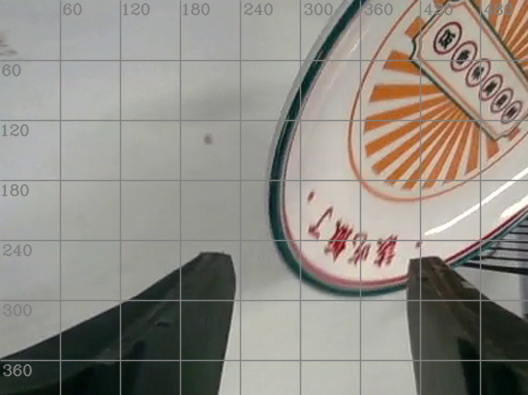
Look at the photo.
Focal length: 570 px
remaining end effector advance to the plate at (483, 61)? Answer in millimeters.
around 87 millimeters
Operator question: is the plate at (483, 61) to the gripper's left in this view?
no
